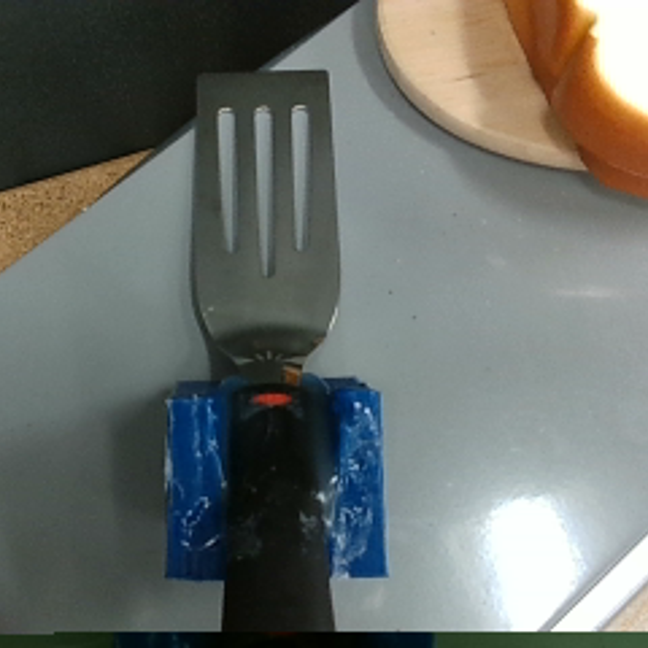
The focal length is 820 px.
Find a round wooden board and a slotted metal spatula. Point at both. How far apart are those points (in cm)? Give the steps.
Round wooden board: pixel (471, 82), depth ≈ 24.3 cm
Slotted metal spatula: pixel (274, 203), depth ≈ 24.6 cm
Gap across the image ≈ 6.7 cm
Depth gap = 24.6 - 24.3 = 0.3 cm
Straight-line distance = √(gap across the image² + depth gap²) = √(6.7² + 0.3²) = 6.7 cm
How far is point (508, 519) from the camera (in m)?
0.22
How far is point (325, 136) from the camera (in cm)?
25.4
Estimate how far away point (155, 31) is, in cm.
43.7
